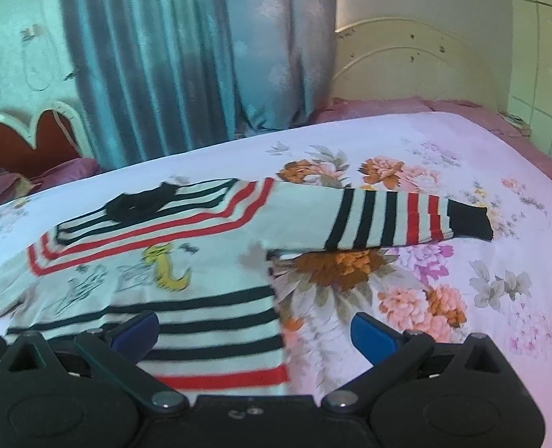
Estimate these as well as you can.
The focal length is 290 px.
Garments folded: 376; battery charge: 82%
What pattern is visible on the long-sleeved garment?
The garment has black and red stripes on a pale background.
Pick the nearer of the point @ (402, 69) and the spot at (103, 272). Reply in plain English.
The spot at (103, 272), by the look of it.
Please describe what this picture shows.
A long-sleeved garment is spread out on floral fabric, with a blue-grey curtain behind it and a black gripper with blue pads in the foreground.
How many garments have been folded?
376 garments
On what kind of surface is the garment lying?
A floral fabric covering
